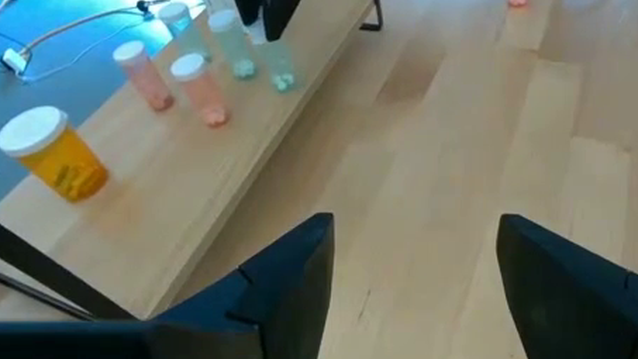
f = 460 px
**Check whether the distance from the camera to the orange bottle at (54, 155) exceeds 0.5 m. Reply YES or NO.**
NO.

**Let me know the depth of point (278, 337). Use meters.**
0.069 m.

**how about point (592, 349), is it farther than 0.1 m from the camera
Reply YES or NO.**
NO.

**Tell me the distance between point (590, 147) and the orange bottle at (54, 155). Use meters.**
0.423 m.

